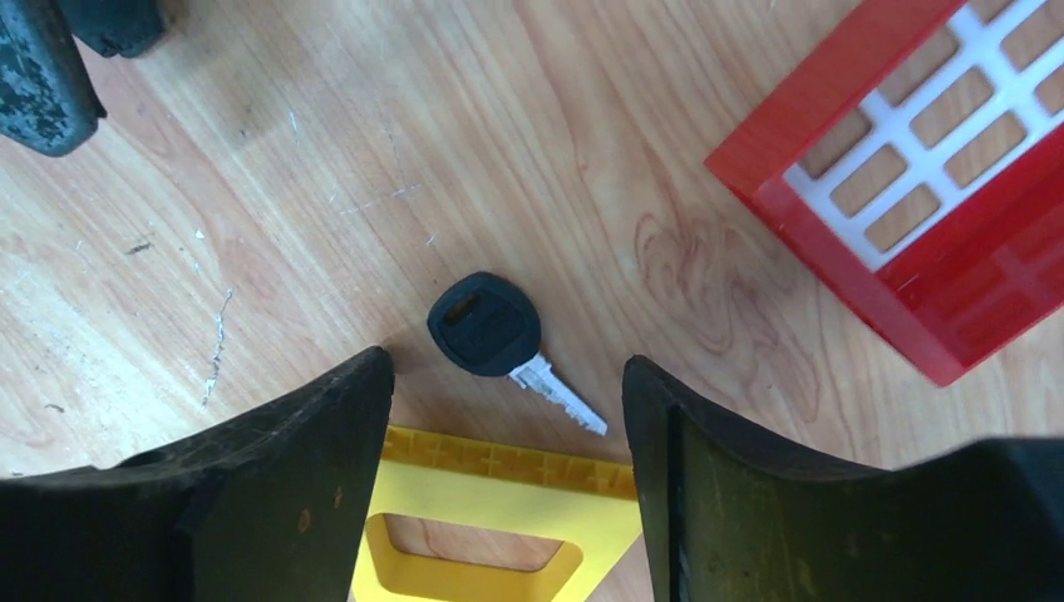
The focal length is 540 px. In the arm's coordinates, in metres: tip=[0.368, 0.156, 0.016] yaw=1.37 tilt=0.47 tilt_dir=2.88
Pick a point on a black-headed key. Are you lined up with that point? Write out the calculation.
Black-headed key: at (486, 331)
Going straight down, the gripper lands at: (505, 362)
Gap right in the picture ~ -0.004 m
Gap up in the picture ~ 0.011 m
Picture right, in the arm's axes = (cos(yaw), sin(yaw)) = (cos(1.37), sin(1.37)) = (0.199, 0.980)
Picture up, in the arm's axes = (-sin(yaw), cos(yaw)) = (-0.980, 0.199)
Move = gap right * picture right + gap up * picture up = -0.004 * (0.199, 0.980) + 0.011 * (-0.980, 0.199) = (-0.012, -0.002) m
Goal = tip + move = (0.368, 0.156) + (-0.012, -0.002) = (0.356, 0.154) m
Length of the move = sqrt((-0.012)**2 + (-0.002)**2) = 0.012 m
Lined up (within 0.02 m)? 0.012 < 0.02, so yes
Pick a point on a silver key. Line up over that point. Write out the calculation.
Silver key: at (533, 375)
Going straight down, the gripper lands at: (505, 362)
Gap right in the picture ~ 0.008 m
Gap up in the picture ~ -0.004 m
Picture right, in the arm's axes = (cos(yaw), sin(yaw)) = (cos(1.37), sin(1.37)) = (0.199, 0.980)
Picture up, in the arm's axes = (-sin(yaw), cos(yaw)) = (-0.980, 0.199)
Move = gap right * picture right + gap up * picture up = 0.008 * (0.199, 0.980) + (-0.004) * (-0.980, 0.199) = (0.006, 0.007) m
Goal = tip + move = (0.368, 0.156) + (0.006, 0.007) = (0.374, 0.163) m
Length of the move = sqrt(0.006**2 + 0.007**2) = 0.009 m
Lined up already (within 0.02 m)? 0.009 < 0.02, so yes
